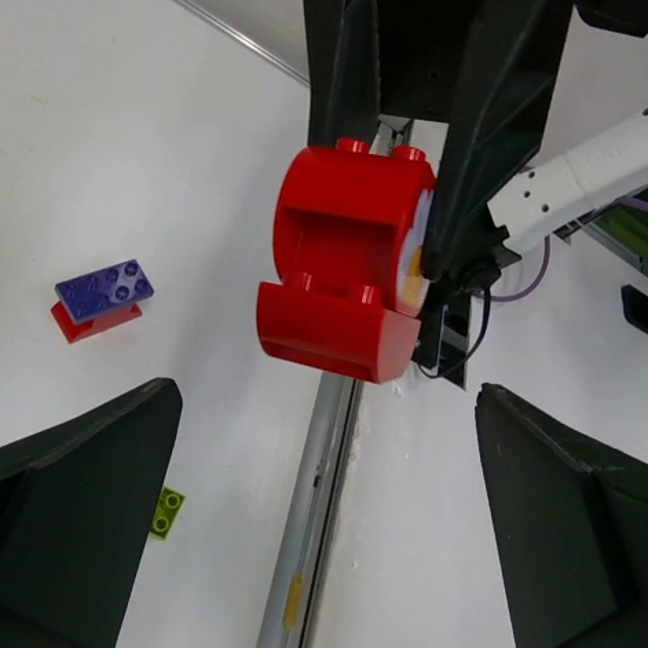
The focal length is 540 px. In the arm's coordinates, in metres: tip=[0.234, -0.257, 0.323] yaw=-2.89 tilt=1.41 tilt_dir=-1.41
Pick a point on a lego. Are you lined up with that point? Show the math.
Lego: at (169, 505)
Going straight down, the gripper lands at: (320, 395)
Offset right in the image: about 0.023 m (measured parallel to the ground, though from here the point appears left of the landing spot)
Offset up in the image: about 0.023 m (measured parallel to the ground, though from here the point appears below the landing spot)
Image right, in the arm's axes = (cos(yaw), sin(yaw)) = (cos(-2.89), sin(-2.89)) = (-0.969, -0.249)
Image up, in the arm's axes = (-sin(yaw), cos(yaw)) = (0.249, -0.969)
Move = offset right * image right + offset up * image up = 0.023 * (-0.969, -0.249) + 0.023 * (0.249, -0.969) = (-0.017, -0.028) m
New position = tip + move = (0.234, -0.257) + (-0.017, -0.028) = (0.217, -0.285) m
Length of the move = sqrt((-0.017)^2 + (-0.028)^2) = 0.033 m
Lined up (within 0.02 m)? 0.033 >= 0.02, so no
